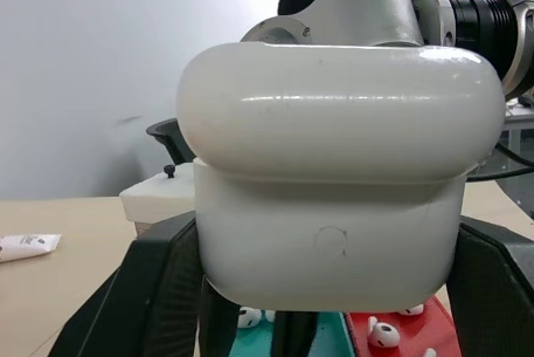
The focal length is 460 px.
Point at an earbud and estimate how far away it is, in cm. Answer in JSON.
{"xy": [381, 334], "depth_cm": 28.7}
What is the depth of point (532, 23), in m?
0.242
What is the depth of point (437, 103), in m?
0.072
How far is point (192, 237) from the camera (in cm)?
8.6
